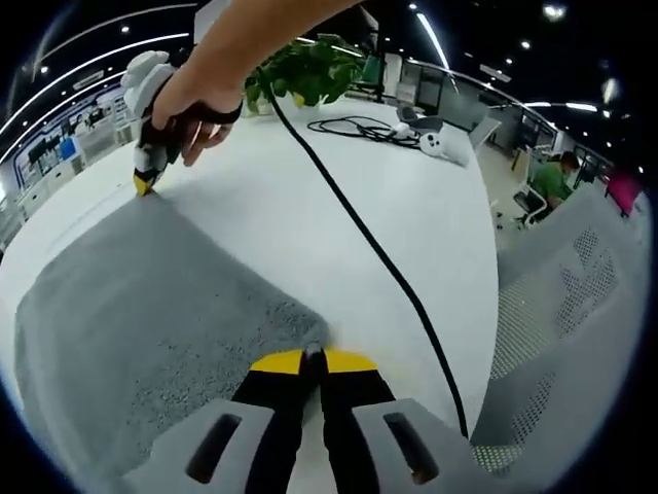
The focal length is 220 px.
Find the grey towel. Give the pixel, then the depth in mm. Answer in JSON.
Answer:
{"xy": [145, 319], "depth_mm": 115}

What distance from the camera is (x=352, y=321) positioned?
0.473 ft

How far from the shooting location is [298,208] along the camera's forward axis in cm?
23.6

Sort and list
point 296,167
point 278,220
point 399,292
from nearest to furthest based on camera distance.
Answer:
point 399,292 < point 278,220 < point 296,167

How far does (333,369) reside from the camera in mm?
87

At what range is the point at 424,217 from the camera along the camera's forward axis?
24.6cm

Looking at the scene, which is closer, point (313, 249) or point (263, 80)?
point (313, 249)

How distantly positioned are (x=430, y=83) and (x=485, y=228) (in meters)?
6.850

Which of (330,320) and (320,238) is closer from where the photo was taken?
(330,320)

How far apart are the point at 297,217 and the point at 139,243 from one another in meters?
0.175

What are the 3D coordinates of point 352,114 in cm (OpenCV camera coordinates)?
(11.1, -53.1, 73.1)

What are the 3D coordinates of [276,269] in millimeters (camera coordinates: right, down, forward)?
(-38, 15, 173)

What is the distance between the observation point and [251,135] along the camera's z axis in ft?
1.482

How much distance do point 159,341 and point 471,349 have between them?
0.226 meters

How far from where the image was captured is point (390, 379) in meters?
0.115

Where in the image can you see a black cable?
(363, 232)

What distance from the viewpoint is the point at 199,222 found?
0.208 metres

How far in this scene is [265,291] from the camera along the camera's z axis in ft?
0.486

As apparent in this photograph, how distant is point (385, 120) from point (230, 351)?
2.885 ft
